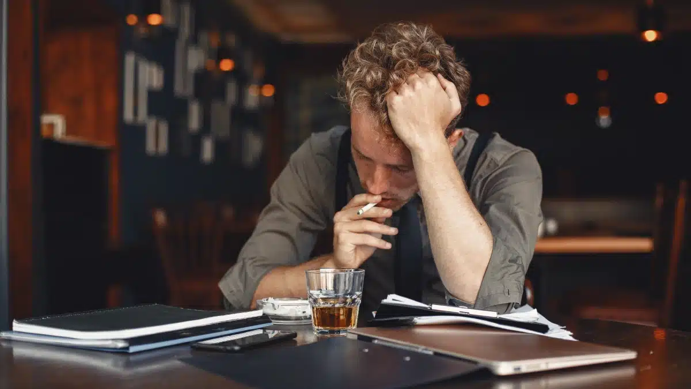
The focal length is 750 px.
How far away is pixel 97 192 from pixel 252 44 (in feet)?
14.7

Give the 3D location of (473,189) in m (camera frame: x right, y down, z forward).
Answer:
(0.29, -0.01, 1.69)

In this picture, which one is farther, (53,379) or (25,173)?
(25,173)

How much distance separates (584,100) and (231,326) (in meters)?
8.64

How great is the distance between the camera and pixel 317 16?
812 centimetres

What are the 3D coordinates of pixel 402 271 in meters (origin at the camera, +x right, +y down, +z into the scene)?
(0.12, 0.16, 1.61)

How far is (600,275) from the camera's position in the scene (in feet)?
17.1

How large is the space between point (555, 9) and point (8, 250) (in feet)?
21.2

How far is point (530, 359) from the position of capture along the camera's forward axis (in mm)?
845

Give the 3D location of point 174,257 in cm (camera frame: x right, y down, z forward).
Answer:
(-100, 37, 441)

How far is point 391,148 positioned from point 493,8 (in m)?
6.91

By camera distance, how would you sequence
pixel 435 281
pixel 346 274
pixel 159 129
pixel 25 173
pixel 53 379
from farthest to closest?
pixel 159 129, pixel 25 173, pixel 435 281, pixel 346 274, pixel 53 379

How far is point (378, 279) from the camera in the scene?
1.76 meters

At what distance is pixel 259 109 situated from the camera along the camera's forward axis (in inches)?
347

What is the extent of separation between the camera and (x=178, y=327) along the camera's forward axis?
104 cm

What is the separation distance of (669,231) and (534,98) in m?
6.74

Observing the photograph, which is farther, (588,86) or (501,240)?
(588,86)

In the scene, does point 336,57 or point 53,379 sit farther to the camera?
point 336,57

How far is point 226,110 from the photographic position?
23.9 ft

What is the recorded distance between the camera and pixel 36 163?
3.31m

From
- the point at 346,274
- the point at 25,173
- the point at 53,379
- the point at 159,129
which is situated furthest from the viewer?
the point at 159,129

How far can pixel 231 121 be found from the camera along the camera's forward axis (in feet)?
24.7

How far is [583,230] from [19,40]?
411cm
